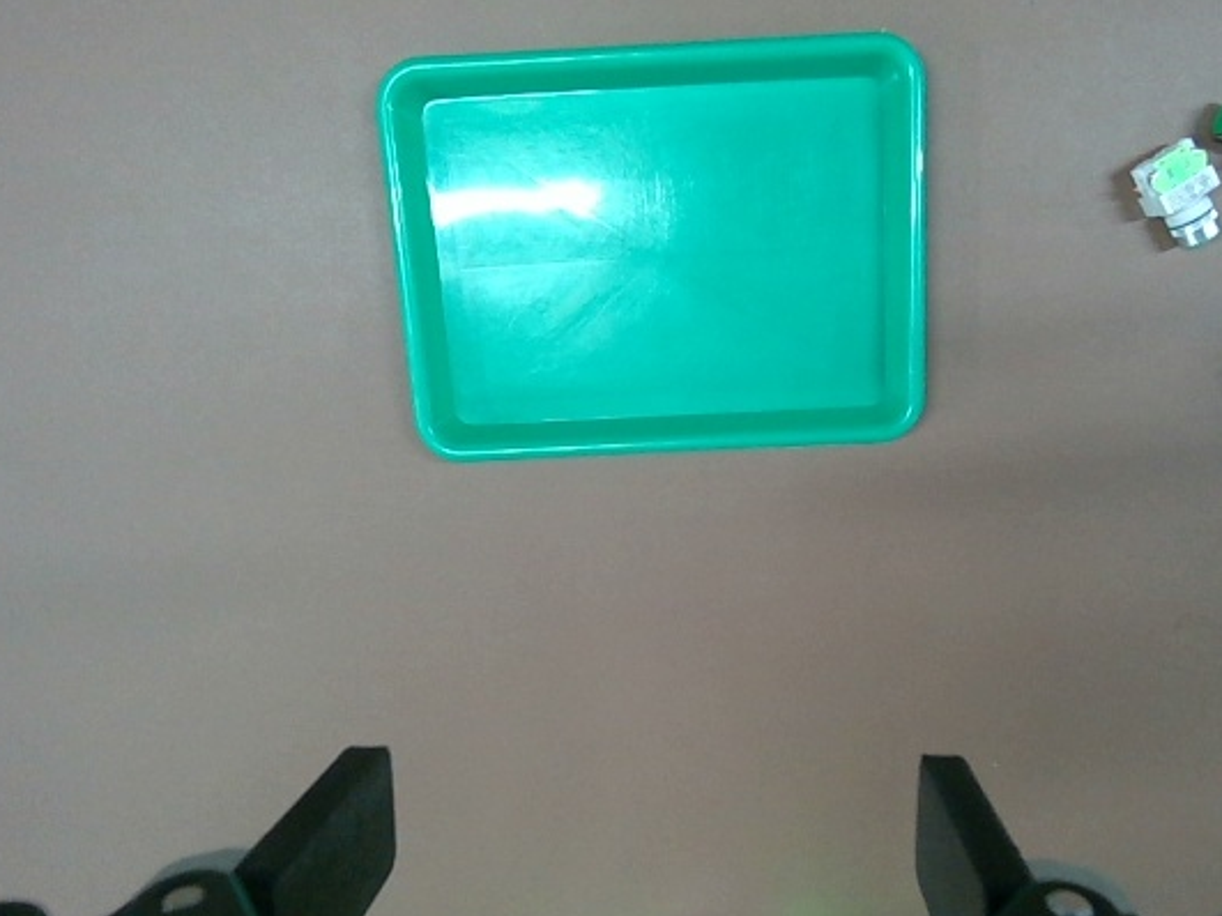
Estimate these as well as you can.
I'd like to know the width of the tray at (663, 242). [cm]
33.9
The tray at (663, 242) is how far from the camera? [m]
0.587
